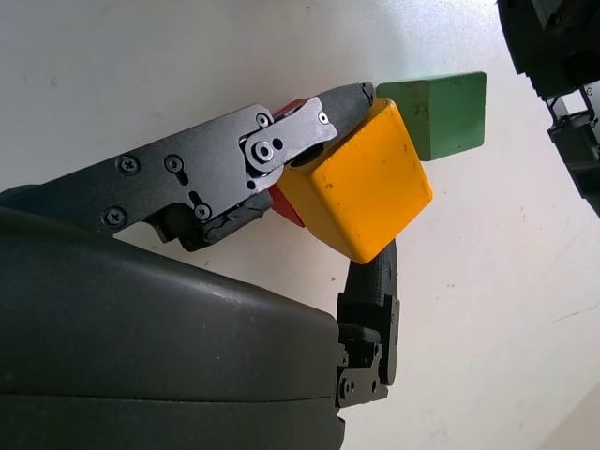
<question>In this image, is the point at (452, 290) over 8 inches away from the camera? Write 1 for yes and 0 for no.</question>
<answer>1</answer>
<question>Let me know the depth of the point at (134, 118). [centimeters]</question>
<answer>around 17.5 centimeters</answer>
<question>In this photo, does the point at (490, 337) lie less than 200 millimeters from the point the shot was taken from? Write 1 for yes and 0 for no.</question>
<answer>0</answer>
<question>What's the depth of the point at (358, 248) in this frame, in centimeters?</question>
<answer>around 14.1 centimeters</answer>
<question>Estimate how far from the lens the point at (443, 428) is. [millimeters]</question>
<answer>around 382 millimeters</answer>
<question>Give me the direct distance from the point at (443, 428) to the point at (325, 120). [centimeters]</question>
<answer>around 39.1 centimeters</answer>
